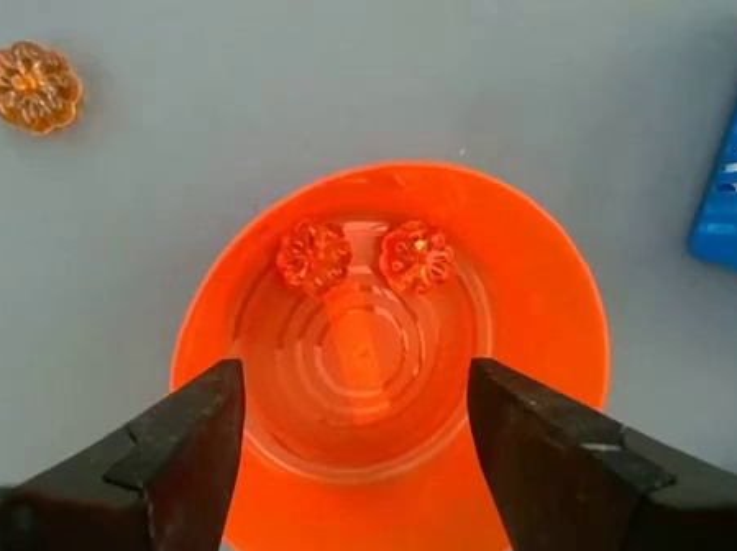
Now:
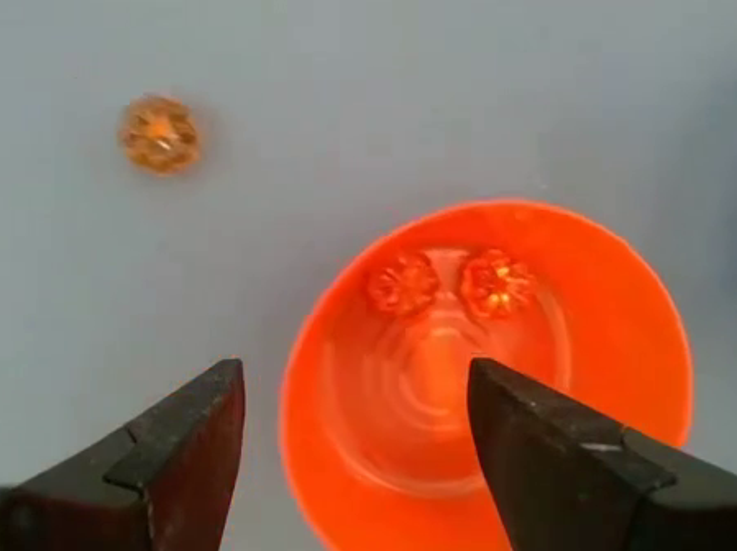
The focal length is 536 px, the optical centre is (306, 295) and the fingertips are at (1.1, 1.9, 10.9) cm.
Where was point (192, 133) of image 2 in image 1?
[71, 87]
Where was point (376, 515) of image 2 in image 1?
[289, 505]
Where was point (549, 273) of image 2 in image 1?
[469, 245]
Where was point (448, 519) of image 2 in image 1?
[367, 506]
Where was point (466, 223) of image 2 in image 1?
[381, 189]
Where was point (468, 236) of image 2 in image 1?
[383, 204]
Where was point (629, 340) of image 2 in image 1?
[549, 314]
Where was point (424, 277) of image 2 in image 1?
[336, 250]
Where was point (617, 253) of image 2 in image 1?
[539, 223]
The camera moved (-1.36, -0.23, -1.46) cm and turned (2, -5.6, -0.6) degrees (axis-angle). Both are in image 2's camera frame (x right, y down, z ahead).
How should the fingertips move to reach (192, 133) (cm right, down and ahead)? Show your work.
Match in image 1: (71, 87)
Lens distortion: small
Without the rotation = (71, 87) rotated by (-2, 5.6, 0.6) degrees = (136, 113)
Shift in x = 136 - 192 = -56 px
Pixels from centre = 136 - 306 = -170 px
Depth = (focal length * move right - pixels from centre * move ahead) / shift = (536 * (-1.36) - (-170) * (-1.46)) / (-56) = (-728.96 - 248.2) / (-56) = -977.16 / (-56) = 17.4 cm
Right of the camera = (x - centre x) * depth / focal length = (192 - 306) * 17.4 / 536 = -3.7 cm
Down from the camera = (y - centre y) * depth / focal length = (133 - 295) * 17.4 / 536 = -5.3 cm
From the fingertips = (right, down, depth) - fingertips = (-3.7, -5.3, 17.4) - (1.1, 1.9, 10.9) = (-4.8, -7.2, 6.5) cm
Would closing now pinch that exact spot? no
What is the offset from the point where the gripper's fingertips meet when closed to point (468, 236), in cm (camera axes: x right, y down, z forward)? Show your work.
Match in image 1: (383, 204)
Lens distortion: small
Without the rotation = (383, 204) rotated by (-2, 5.6, 0.6) degrees = (438, 223)
Shift in x = 438 - 468 = -30 px
Pixels from centre = 438 - 306 = 132 px
Depth = (focal length * move right - pixels from centre * move ahead) / shift = (536 * (-1.36) - 132 * (-1.46)) / (-30) = (-728.96 - (-192.72)) / (-30) = -536.24 / (-30) = 17.9 cm
Right of the camera = (x - centre x) * depth / focal length = (468 - 306) * 17.9 / 536 = 5.4 cm
Down from the camera = (y - centre y) * depth / focal length = (236 - 295) * 17.9 / 536 = -2.0 cm
From the fingertips = (right, down, depth) - fingertips = (5.4, -2.0, 17.9) - (1.1, 1.9, 10.9) = (4.3, -3.9, 7.0) cm
Would closing now pinch that exact spot? no
